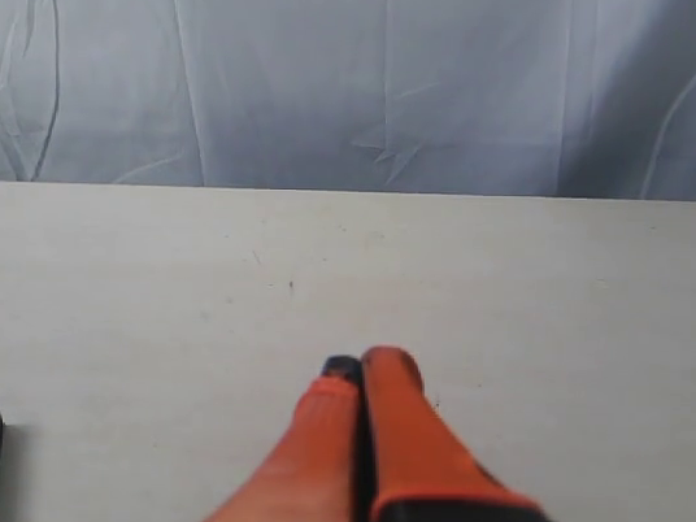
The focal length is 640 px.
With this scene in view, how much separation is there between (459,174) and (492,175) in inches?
1.64

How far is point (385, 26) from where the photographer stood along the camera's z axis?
701 mm

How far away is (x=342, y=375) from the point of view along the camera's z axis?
108 mm

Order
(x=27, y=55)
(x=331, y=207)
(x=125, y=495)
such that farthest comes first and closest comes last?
(x=27, y=55)
(x=331, y=207)
(x=125, y=495)

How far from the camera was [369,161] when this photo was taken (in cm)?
80.2

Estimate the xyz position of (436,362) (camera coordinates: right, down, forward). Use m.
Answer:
(0.069, 0.079, 0.499)

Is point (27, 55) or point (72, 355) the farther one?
point (27, 55)

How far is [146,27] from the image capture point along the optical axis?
732mm

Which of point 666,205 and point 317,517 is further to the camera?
point 666,205

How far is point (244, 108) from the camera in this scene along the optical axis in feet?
2.549

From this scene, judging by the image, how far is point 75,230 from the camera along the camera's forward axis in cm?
64.6

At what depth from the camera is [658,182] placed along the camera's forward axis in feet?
2.543

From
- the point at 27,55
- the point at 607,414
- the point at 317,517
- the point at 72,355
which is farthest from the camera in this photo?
the point at 27,55

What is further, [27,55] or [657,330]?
[27,55]

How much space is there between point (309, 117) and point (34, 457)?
484mm

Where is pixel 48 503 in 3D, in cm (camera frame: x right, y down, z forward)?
(-18.4, 14.8, 40.6)

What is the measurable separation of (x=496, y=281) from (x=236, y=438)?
0.889 ft

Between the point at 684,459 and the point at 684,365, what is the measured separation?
0.091 meters

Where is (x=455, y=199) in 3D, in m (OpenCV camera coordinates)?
(0.118, -0.068, 0.698)

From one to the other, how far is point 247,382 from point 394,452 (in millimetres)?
413

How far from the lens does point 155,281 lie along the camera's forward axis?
22.90 inches

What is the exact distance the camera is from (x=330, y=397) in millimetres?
99

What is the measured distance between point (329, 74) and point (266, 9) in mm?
99
